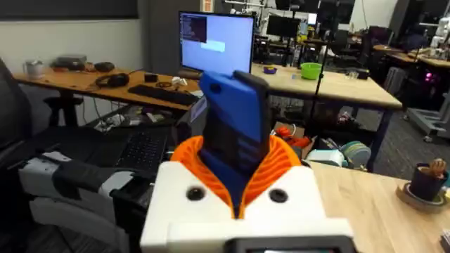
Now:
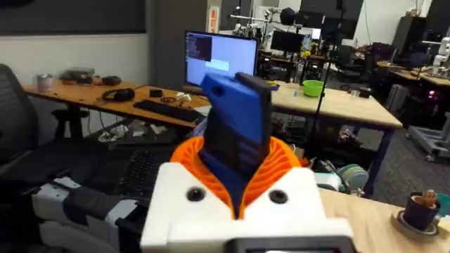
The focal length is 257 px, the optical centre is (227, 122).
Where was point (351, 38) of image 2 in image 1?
[348, 22]
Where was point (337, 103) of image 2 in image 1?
[335, 85]
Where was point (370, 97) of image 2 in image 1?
[369, 78]
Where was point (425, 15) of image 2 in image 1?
out of view
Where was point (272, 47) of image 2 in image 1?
[268, 32]
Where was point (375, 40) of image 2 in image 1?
[372, 23]
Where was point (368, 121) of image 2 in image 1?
[367, 101]
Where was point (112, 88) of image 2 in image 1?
[105, 74]
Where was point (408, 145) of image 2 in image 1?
[406, 127]
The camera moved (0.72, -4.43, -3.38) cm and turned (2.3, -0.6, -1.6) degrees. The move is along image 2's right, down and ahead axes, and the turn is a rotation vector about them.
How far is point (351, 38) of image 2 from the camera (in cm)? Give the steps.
Same point in image 1: (348, 22)
Lens distortion: small
Corrected for the turn = (348, 22) rotated by (-2.3, 0.6, 1.6) degrees = (352, 37)
Disparity in x = 352 - 351 = 1 px, too small to triangulate
Estimated depth ≈ 536.1 cm
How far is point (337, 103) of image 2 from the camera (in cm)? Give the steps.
Same point in image 1: (335, 85)
Lens distortion: small
Corrected for the turn = (335, 85) rotated by (-2.3, 0.6, 1.6) degrees = (339, 98)
Disparity in y = 98 - 103 = -5 px, too small to triangulate
Estimated depth ≈ 238.7 cm
